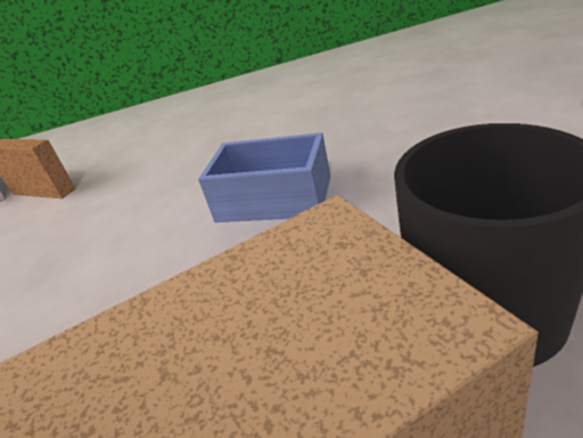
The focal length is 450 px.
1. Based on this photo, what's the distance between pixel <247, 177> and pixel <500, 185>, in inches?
6.7 in
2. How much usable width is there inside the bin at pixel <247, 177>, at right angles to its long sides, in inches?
1.9 in
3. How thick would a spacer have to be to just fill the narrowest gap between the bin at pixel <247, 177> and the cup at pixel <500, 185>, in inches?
3.8 in
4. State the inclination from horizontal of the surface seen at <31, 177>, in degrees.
90°
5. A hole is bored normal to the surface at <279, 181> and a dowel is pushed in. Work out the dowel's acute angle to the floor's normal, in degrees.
90°
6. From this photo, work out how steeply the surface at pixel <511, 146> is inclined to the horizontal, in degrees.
89°
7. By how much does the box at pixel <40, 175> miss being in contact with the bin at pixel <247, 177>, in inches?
7.2 in
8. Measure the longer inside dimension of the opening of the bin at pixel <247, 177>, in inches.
3.1 in
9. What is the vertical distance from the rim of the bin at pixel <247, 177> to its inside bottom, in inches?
1.4 in
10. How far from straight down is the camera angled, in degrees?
56°
